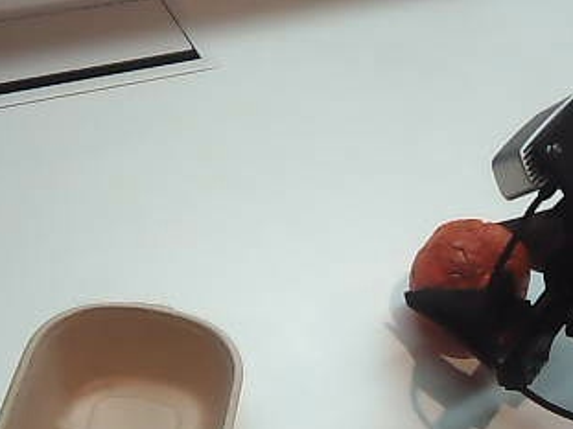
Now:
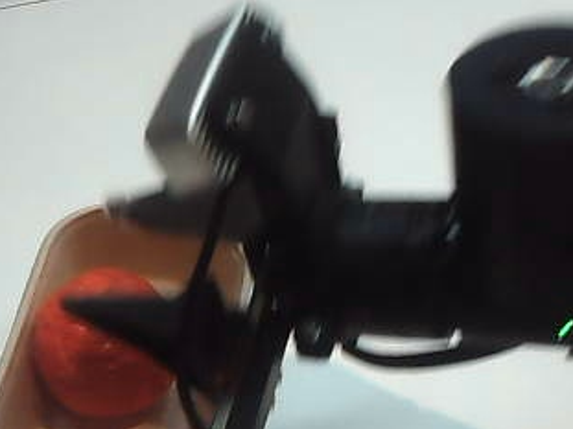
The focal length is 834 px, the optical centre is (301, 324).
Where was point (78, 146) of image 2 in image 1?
[65, 244]
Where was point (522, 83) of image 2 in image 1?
moved
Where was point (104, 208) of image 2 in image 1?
[97, 308]
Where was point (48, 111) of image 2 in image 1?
[36, 209]
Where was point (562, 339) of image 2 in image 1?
moved
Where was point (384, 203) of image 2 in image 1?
moved
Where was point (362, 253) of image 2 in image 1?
moved
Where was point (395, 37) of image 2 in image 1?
[382, 134]
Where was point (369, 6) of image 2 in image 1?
[356, 104]
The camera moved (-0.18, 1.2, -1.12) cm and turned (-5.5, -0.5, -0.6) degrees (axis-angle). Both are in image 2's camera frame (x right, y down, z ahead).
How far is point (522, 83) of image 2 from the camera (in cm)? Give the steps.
Match in image 1: it moved, so can't triangulate
Depth by eye ≈ 24.4 cm
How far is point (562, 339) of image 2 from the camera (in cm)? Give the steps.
Match in image 1: it moved, so can't triangulate
Depth by eye ≈ 29.5 cm
